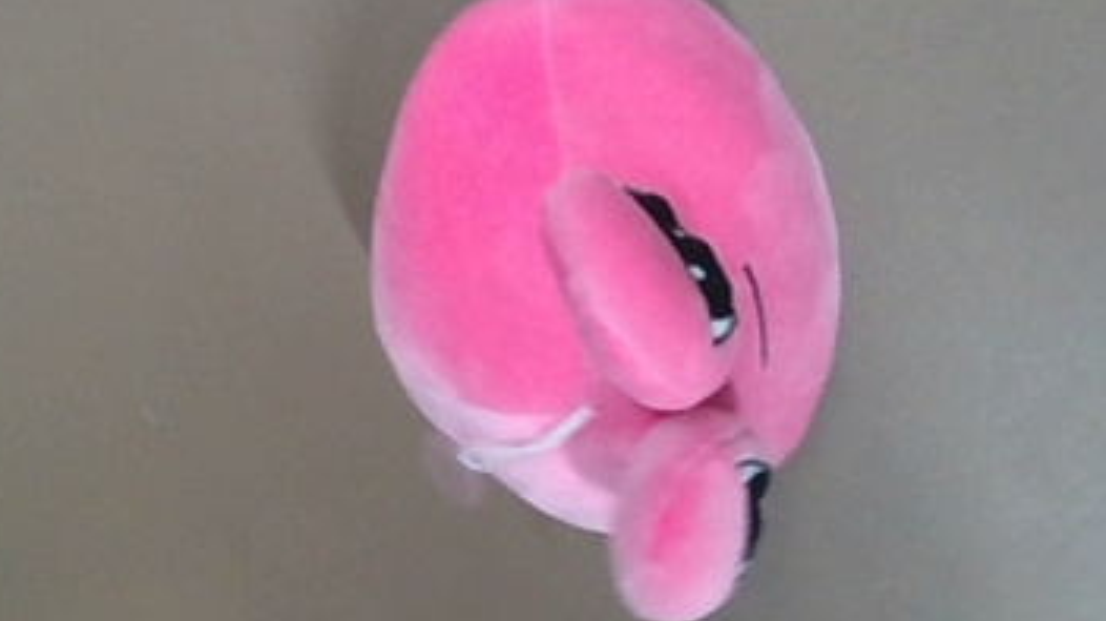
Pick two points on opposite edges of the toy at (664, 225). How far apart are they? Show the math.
Actual span ~ 14.3 cm
Edge pixels: (461, 455), (781, 93)
Span in pixels = sqrt((781 - 461)**2 + (455 - 93)**2) = 483 px
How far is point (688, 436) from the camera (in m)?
0.301
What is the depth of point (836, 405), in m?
0.475
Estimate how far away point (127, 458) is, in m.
0.522
